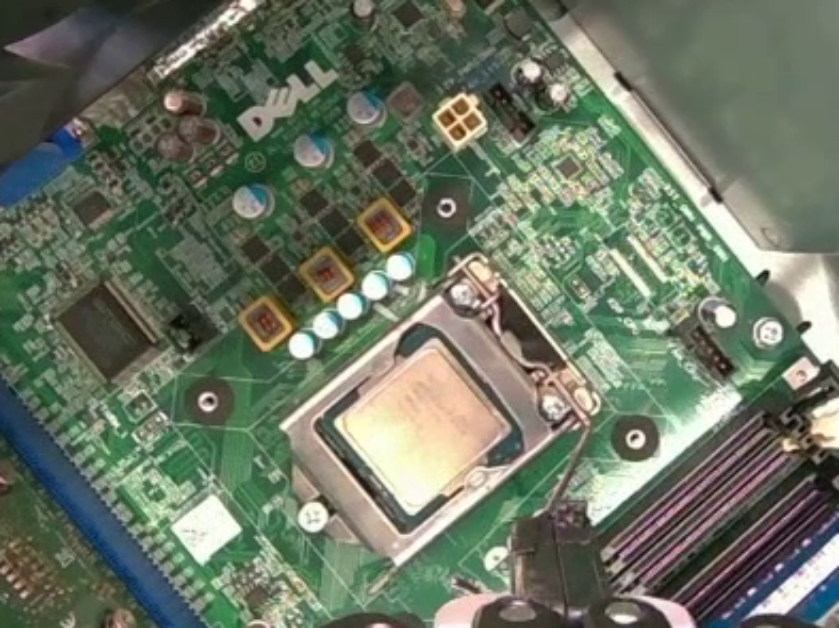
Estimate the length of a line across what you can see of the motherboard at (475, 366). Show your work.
Real size ≈ 16.2 cm
Edges: (156, 626), (685, 196)
Size in the image = √((685 − 156)² + (626 − 196)²) = 682 px
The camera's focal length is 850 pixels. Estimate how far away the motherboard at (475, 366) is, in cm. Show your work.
Depth = focal length × real size / size in the image = 850 × 16.2 / 682 = 20.2 cm
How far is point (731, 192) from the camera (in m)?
0.21
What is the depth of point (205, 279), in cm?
20.7
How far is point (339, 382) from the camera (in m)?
0.20
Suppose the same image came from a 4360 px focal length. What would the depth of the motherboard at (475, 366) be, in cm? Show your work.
Depth = focal length × real size / size in the image = 4360 × 16.2 / 682 = 103.6 cm
